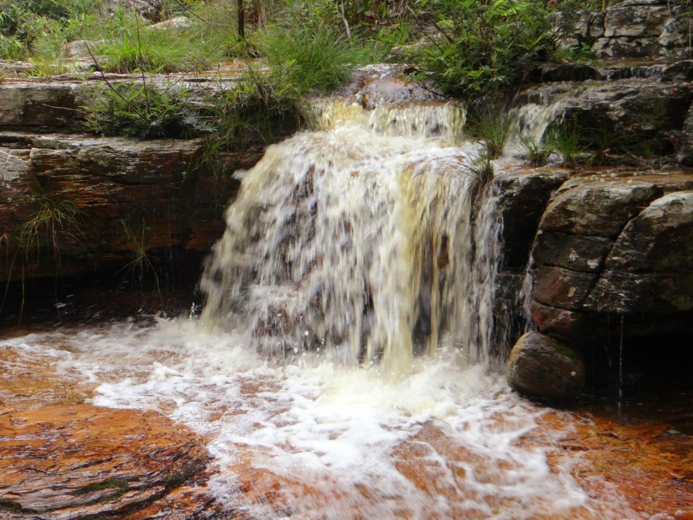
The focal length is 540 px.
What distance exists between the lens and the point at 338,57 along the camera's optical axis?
251 inches

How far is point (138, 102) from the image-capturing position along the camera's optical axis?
5.24 m

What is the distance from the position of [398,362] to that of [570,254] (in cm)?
150

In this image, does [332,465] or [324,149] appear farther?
[324,149]

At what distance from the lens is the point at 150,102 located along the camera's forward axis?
5.27m

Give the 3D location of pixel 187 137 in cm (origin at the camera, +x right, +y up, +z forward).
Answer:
(-155, 119, 527)

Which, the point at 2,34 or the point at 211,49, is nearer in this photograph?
the point at 211,49

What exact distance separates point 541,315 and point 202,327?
10.1 ft

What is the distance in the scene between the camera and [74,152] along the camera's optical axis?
489 centimetres

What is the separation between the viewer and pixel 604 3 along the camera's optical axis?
6.56 meters

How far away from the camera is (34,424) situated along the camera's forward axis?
3.01m

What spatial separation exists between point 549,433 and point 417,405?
82 cm

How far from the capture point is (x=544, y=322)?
11.5 feet

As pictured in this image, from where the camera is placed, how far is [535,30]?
17.7 ft

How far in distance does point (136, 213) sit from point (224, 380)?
2.02m

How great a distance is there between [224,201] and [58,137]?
1.63 m

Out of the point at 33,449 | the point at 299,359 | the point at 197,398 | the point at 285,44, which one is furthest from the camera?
the point at 285,44

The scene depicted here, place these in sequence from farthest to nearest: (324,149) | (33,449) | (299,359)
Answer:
(324,149) > (299,359) > (33,449)

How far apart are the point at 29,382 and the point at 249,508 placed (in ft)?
7.26

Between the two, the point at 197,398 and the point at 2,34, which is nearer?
the point at 197,398

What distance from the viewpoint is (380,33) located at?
7422 mm

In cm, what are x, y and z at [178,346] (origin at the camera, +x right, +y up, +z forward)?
(-146, -75, 468)

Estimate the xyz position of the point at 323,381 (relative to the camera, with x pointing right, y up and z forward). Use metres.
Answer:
(-0.17, -0.90, 4.02)
